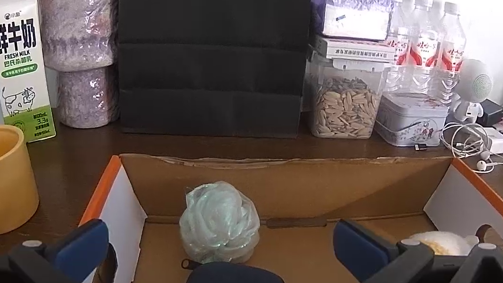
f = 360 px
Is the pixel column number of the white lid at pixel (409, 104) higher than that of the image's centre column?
yes
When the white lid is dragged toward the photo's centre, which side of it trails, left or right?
right
